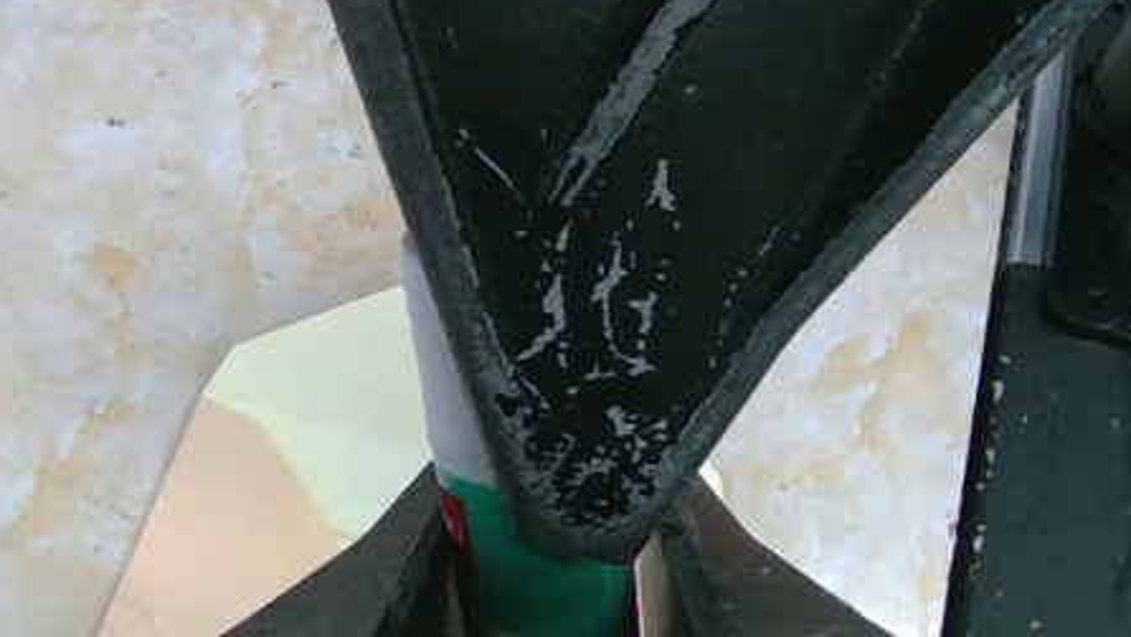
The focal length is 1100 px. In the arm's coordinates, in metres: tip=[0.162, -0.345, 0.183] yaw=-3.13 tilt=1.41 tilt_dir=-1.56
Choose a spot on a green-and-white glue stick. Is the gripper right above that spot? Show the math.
Green-and-white glue stick: at (543, 605)
Going straight down, the gripper lands at: (557, 475)
Offset right in the picture ≈ -0.002 m
Offset up in the picture ≈ -0.027 m
Picture right, in the arm's axes = (cos(yaw), sin(yaw)) = (cos(-3.13), sin(-3.13)) = (-1.000, -0.012)
Picture up, in the arm's axes = (-sin(yaw), cos(yaw)) = (0.012, -1.000)
Move = offset right * picture right + offset up * picture up = -0.002 * (-1.000, -0.012) + (-0.027) * (0.012, -1.000) = (0.002, 0.027) m
Target = tip + move = (0.162, -0.345) + (0.002, 0.027) = (0.164, -0.318) m
Length of the move = sqrt(0.002^2 + 0.027^2) = 0.027 m
Lined up (within 0.02 m)? 0.027 >= 0.02, so no
